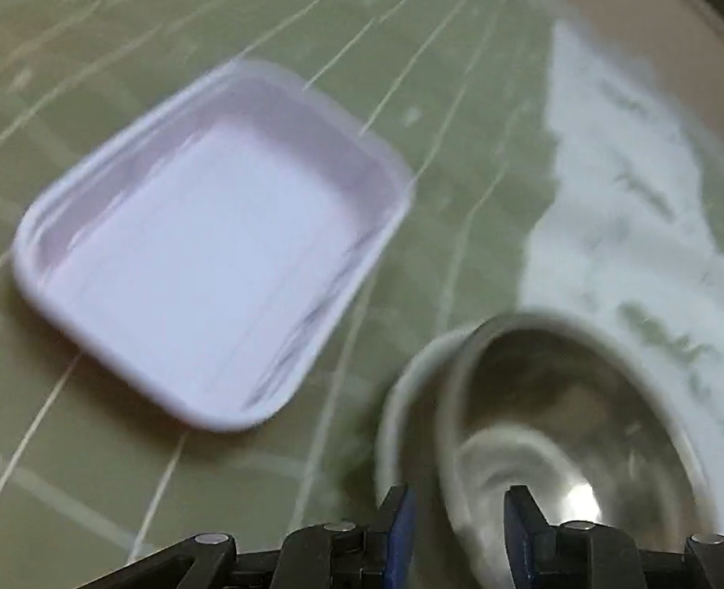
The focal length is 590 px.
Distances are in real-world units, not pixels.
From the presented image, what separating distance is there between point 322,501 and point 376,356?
0.080 m

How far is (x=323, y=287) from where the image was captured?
27.1 centimetres

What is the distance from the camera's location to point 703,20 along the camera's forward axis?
1.708m

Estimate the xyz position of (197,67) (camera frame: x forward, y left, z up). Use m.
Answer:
(0.332, 0.103, 0.138)

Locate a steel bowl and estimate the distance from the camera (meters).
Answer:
(564, 436), 0.279 meters

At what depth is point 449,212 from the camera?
14.44 inches

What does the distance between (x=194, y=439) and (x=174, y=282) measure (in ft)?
0.225

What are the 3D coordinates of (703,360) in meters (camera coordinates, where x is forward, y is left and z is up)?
(0.447, -0.295, -0.052)

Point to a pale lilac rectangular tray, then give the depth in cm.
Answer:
[209,248], 25.3 cm

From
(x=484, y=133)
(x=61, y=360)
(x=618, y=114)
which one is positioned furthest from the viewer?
(x=618, y=114)

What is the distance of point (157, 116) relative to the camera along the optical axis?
0.231 meters

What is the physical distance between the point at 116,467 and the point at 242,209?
5.40 inches

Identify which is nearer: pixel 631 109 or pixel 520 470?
pixel 520 470

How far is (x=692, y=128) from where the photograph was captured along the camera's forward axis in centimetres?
99.1

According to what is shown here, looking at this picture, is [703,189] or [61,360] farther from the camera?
[703,189]

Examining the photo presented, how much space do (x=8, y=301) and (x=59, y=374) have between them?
0.037 metres

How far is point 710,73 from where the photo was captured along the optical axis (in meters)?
1.800

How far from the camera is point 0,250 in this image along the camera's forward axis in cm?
20.3

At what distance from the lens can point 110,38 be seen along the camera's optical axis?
1.016 ft
